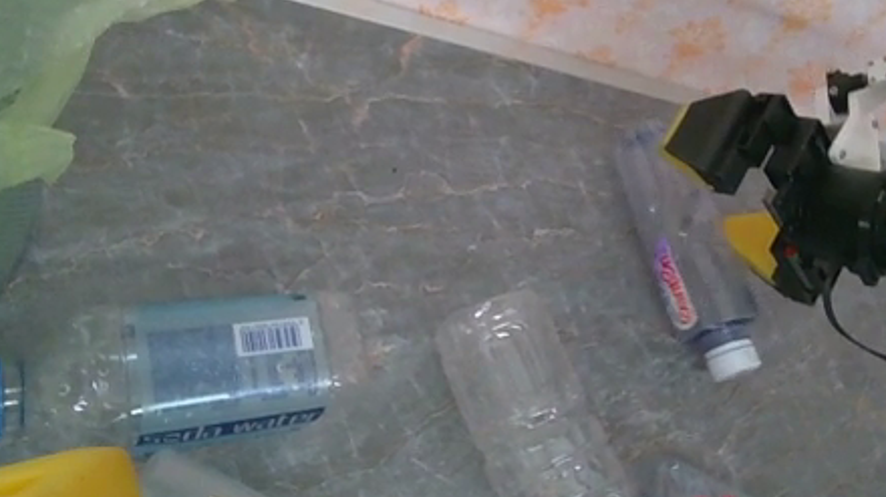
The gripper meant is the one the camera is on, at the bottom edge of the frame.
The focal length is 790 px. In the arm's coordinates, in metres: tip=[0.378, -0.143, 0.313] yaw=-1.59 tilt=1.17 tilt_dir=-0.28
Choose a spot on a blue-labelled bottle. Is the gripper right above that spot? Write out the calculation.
Blue-labelled bottle: pixel (184, 371)
Where the gripper would land: below the picture
Error right in the picture ≈ -0.017 m
Error up in the picture ≈ 0.104 m
Picture right, in the arm's axes = (cos(yaw), sin(yaw)) = (cos(-1.59), sin(-1.59)) = (-0.019, -1.000)
Picture up, in the arm's axes = (-sin(yaw), cos(yaw)) = (1.000, -0.019)
Move = error right × picture right + error up × picture up = -0.017 × (-0.019, -1.000) + 0.104 × (1.000, -0.019) = (0.104, 0.015) m
Goal = tip + move = (0.378, -0.143) + (0.104, 0.015) = (0.482, -0.128) m
Length of the move = √(0.104² + 0.015²) = 0.105 m
Lined up (within 0.02 m)? 0.105 ≥ 0.02, so no
